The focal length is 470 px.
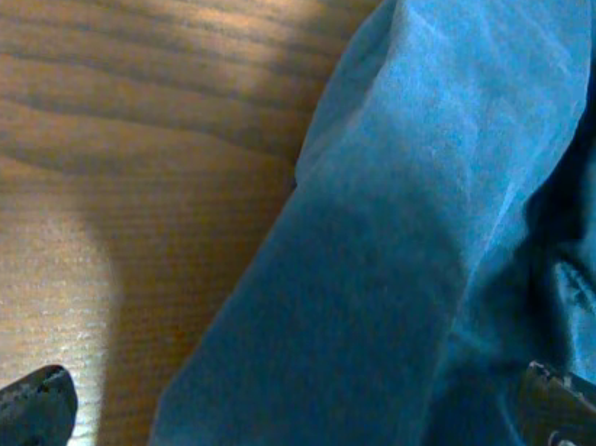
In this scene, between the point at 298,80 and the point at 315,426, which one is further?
the point at 298,80

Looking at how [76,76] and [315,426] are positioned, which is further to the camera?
[76,76]

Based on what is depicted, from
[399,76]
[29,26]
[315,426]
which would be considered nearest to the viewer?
[315,426]

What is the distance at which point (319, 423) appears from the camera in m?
0.098

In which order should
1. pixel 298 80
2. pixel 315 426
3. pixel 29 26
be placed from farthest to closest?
pixel 298 80 → pixel 29 26 → pixel 315 426

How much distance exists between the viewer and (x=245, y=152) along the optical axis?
180 mm

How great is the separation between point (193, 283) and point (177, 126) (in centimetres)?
5.7

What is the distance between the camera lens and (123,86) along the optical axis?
6.43 inches

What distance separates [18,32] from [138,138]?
0.049m

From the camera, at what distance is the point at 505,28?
16.5 cm

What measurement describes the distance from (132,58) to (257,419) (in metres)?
0.130

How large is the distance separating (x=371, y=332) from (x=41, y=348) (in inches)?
4.29

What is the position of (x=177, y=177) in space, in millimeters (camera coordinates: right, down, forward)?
(-43, -16, 170)

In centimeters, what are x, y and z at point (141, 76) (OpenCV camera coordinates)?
(-5.5, -5.2, 16.6)

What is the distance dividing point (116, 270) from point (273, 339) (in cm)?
8.2

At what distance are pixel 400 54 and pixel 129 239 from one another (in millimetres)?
106

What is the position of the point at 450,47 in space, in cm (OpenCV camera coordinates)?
(4.7, -5.5, 14.6)

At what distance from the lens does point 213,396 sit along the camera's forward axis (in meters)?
0.098

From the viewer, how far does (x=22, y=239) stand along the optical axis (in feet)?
0.489

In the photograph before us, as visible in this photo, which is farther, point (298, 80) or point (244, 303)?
point (298, 80)

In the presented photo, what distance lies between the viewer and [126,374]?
159 millimetres

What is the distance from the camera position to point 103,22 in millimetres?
162

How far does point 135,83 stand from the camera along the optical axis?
0.541 feet
